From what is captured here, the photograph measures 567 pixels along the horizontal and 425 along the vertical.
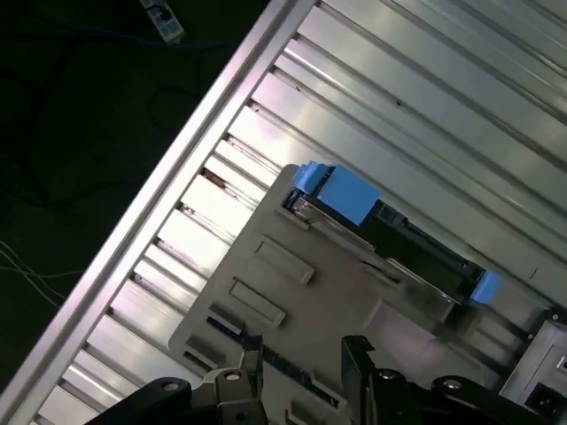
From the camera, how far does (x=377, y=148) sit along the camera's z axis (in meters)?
0.339

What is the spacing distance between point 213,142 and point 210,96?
0.045m

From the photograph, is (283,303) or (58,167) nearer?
(283,303)

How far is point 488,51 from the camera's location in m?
0.343

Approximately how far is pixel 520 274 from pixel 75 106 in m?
1.314

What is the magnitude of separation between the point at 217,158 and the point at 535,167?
1.015 feet

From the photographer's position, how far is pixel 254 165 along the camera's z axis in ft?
1.107

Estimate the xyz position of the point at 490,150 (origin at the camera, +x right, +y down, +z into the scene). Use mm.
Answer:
(204, -65, 339)

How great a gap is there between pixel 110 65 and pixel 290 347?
1.213 metres

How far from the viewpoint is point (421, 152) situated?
13.36 inches

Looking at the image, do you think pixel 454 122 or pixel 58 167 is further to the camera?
pixel 58 167

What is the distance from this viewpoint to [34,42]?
3.842 ft

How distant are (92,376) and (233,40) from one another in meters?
1.140

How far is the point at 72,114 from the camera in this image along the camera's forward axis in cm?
117.0

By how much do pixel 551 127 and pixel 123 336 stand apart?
0.459 meters

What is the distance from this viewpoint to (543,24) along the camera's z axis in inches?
13.55

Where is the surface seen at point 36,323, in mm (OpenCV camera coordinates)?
(-813, 357, 1156)

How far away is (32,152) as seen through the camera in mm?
1165

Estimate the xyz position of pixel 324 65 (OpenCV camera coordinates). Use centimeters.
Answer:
(4.2, -14.7, 34.1)

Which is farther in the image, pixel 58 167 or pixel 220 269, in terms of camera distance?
pixel 58 167

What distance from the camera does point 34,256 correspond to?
45.75 inches
